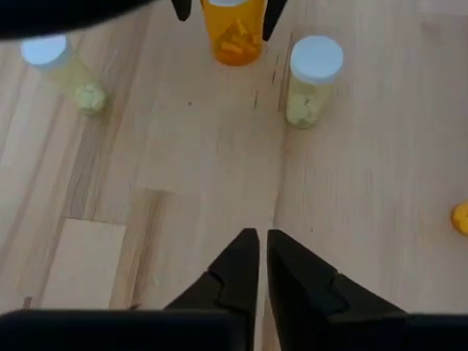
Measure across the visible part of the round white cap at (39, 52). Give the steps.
True size ≈ 2.6 cm
Edge pixels: (22, 55), (70, 49)
Apparent size = √((70 - 22)² + (55 - 49)²) = 48 px
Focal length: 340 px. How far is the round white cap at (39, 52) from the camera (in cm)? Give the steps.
Distance from the camera = focal length · true size / apparent size = 340 · 2.6 / 48 = 18.4 cm
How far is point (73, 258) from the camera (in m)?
0.215
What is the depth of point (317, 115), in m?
0.222
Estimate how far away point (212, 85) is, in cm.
24.3
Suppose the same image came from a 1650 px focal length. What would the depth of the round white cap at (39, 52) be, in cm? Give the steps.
Distance from the camera = focal length · true size / apparent size = 1650 · 2.6 / 48 = 89.4 cm
